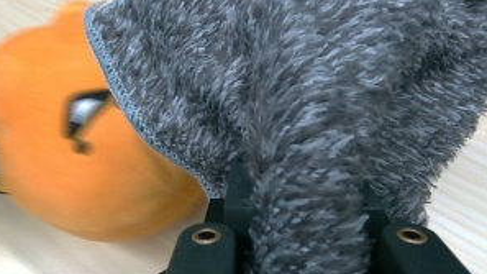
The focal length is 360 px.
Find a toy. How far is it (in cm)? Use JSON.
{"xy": [61, 156], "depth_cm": 16.3}
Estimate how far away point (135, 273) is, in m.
0.221
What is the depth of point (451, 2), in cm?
9.1
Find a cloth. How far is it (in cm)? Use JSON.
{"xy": [322, 97], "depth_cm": 7.4}
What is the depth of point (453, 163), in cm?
25.3
